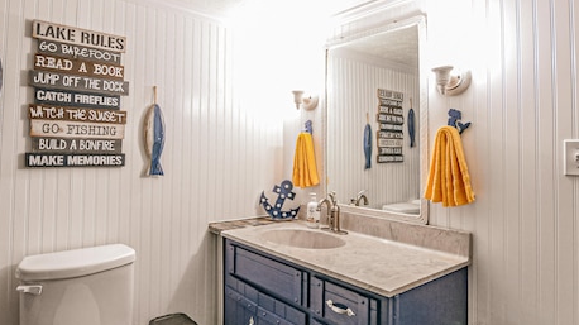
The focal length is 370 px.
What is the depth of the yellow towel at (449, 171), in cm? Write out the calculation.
Edge pixels: (442, 126), (460, 206)
True size ~ 38.3 cm
Apparent size = sqrt((460 - 442)**2 + (206 - 126)**2) = 82 px
Depth = focal length * true size / apparent size = 370 * 38.3 / 82 = 172.8 cm
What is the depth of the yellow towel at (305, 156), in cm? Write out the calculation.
Edge pixels: (301, 131), (309, 187)
True size ~ 38.4 cm
Apparent size = sqrt((309 - 301)**2 + (187 - 131)**2) = 57 px
Depth = focal length * true size / apparent size = 370 * 38.4 / 57 = 249.3 cm
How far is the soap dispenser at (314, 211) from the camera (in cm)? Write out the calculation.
Edge pixels: (313, 192), (313, 226)
True size ~ 21.5 cm
Apparent size = 226 - 192 = 34 px
Depth = focal length * true size / apparent size = 370 * 21.5 / 34 = 234.0 cm
